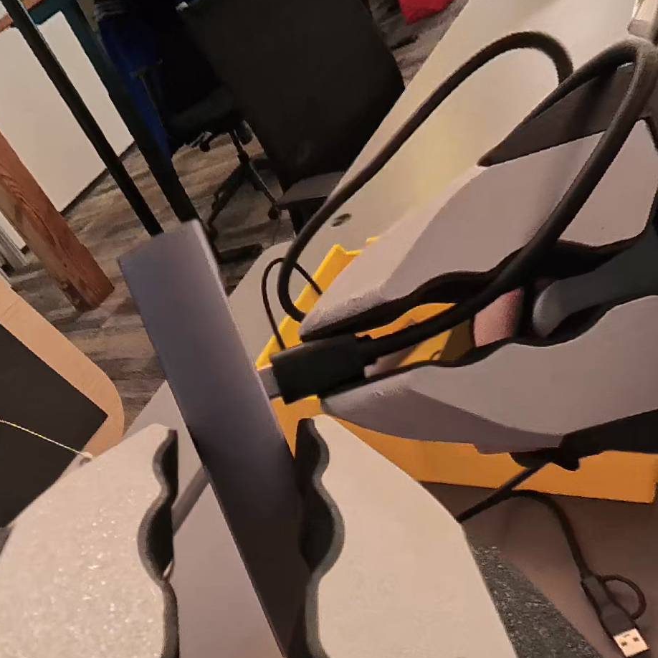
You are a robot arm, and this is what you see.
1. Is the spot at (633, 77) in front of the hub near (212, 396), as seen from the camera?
No.
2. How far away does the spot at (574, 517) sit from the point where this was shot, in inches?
About 15.2 in.
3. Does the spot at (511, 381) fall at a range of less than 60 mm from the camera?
No.
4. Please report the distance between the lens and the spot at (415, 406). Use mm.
About 136 mm.
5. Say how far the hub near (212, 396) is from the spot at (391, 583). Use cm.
About 6.6 cm.
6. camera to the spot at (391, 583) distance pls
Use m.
About 0.080 m.
